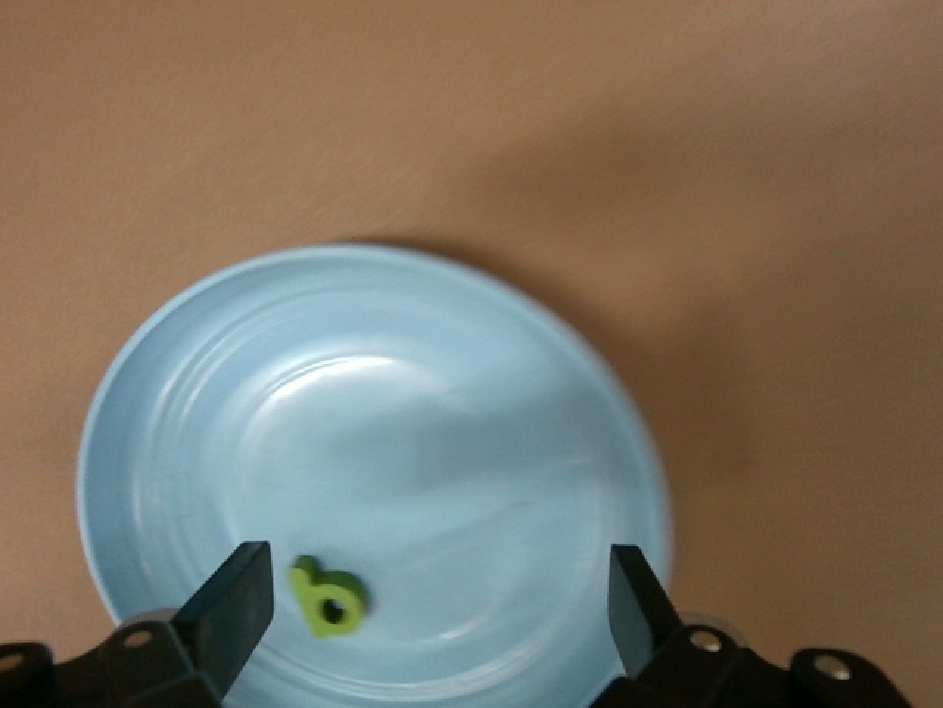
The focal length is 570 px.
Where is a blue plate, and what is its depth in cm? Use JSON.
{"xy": [372, 409], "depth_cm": 20.2}
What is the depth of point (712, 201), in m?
0.179
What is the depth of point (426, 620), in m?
0.220
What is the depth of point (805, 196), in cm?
17.6
